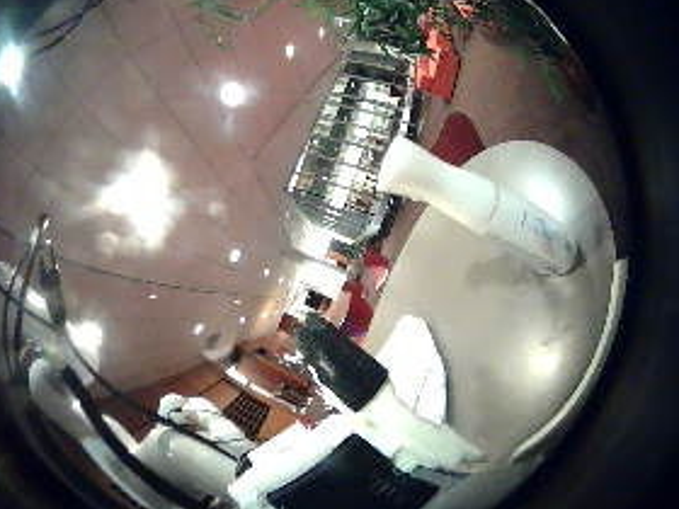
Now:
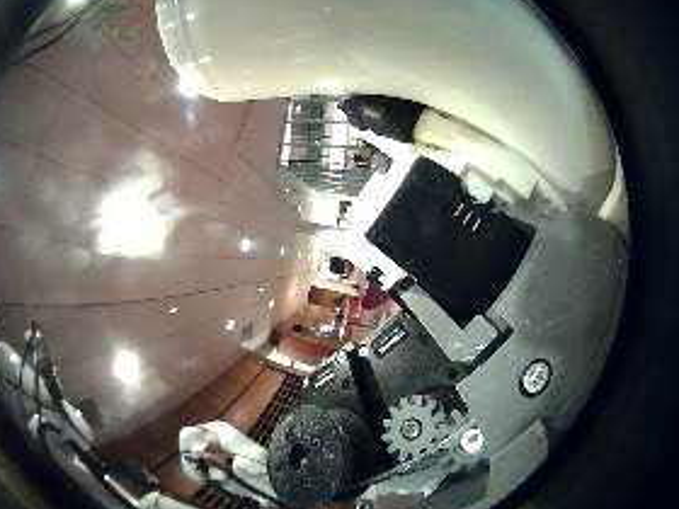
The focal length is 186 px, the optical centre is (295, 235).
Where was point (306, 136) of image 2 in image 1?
[316, 170]
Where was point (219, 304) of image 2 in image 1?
[195, 305]
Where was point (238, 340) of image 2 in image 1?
[201, 347]
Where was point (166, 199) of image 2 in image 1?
[177, 188]
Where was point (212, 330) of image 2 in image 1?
[180, 329]
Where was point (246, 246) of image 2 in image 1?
[235, 256]
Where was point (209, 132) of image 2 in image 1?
[236, 138]
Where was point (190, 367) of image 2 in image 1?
[149, 357]
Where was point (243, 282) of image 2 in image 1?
[222, 291]
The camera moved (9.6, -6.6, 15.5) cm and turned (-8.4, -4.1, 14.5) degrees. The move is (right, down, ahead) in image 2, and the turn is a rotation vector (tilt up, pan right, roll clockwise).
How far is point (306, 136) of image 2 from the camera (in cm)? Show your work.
Same point in image 1: (316, 170)
Lens distortion: too large to triangulate
Estimated depth ≈ 490.9 cm
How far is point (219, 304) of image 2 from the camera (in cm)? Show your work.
Same point in image 1: (195, 305)
Lens distortion: too large to triangulate
Estimated depth ≈ 309.0 cm
